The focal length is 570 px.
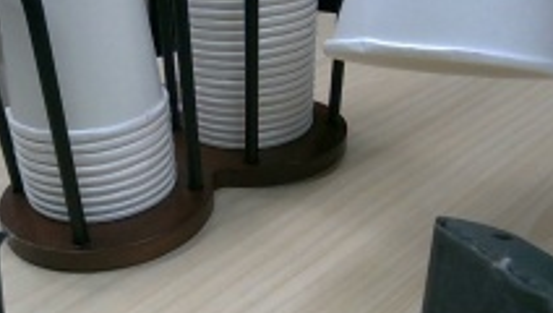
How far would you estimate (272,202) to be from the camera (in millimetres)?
281

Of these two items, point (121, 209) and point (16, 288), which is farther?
point (121, 209)

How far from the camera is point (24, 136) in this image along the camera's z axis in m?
0.230

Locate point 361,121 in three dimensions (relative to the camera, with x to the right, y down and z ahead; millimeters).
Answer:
(50, -21, 368)

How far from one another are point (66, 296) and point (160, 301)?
3.9 centimetres

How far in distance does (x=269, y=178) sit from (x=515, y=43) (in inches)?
5.48

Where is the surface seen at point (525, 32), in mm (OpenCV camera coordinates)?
(70, -35, 183)

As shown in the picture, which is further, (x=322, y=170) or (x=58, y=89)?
(x=322, y=170)

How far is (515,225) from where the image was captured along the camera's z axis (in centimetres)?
26.6

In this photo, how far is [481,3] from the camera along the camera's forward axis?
0.592 ft

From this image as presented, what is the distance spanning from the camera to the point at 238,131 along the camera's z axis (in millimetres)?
302

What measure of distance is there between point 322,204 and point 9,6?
6.47 inches

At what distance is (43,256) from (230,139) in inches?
4.68

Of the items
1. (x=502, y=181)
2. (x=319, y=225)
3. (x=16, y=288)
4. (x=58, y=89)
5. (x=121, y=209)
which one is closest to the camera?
(x=58, y=89)

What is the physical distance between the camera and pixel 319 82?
44.3 centimetres

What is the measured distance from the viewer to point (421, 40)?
18.3 cm

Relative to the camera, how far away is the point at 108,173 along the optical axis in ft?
0.765

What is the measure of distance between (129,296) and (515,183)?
195 millimetres

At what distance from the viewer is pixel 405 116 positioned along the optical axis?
0.375 m

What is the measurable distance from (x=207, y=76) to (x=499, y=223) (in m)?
0.152

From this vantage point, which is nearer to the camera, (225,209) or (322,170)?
(225,209)

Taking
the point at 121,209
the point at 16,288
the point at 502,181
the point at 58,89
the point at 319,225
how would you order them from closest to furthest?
1. the point at 58,89
2. the point at 16,288
3. the point at 121,209
4. the point at 319,225
5. the point at 502,181

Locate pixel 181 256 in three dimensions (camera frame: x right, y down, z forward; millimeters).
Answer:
(-41, 43, 240)
